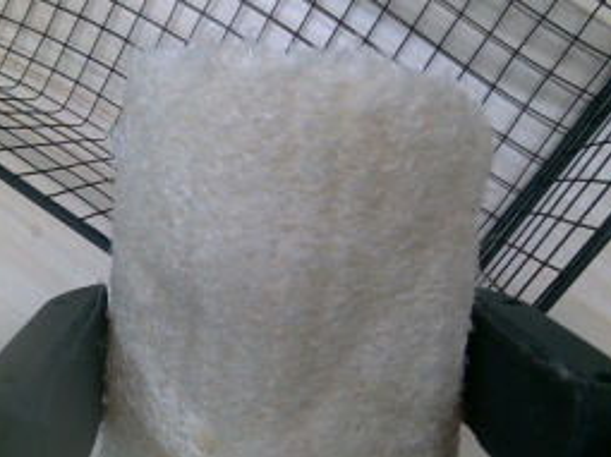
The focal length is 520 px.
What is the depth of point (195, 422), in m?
0.074
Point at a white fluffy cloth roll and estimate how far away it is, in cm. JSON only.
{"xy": [305, 156], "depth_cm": 6.1}
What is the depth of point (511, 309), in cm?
8.6
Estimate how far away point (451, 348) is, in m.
0.075
